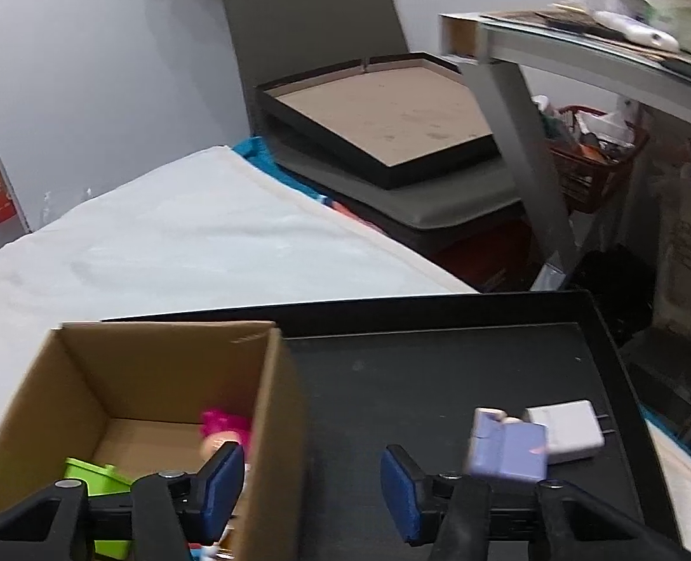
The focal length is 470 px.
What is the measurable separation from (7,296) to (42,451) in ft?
1.136

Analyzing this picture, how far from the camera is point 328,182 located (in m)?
0.619

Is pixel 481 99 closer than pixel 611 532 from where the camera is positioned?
No

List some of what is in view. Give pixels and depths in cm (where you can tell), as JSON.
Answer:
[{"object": "grey desk", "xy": [616, 67], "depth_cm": 24.0}, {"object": "red basket", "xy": [594, 159]}]

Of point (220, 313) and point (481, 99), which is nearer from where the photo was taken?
point (220, 313)

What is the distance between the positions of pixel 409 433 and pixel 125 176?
1456 millimetres

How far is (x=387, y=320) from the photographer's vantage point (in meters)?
0.343

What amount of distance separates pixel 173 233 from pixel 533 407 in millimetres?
412

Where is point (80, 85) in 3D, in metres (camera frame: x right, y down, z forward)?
(-0.795, -0.634, 1.217)

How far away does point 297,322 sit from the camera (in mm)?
345

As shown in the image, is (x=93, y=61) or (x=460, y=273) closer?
(x=460, y=273)

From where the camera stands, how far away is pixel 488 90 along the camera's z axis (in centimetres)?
36.1

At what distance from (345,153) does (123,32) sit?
3.649ft

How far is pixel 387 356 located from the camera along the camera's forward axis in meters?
0.332

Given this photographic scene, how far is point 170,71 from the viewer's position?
138.0 centimetres

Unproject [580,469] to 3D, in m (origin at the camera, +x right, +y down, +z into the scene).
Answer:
(0.146, 0.110, 0.247)

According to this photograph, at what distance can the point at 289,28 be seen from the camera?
2.489 ft

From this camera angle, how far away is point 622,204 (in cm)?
68.0
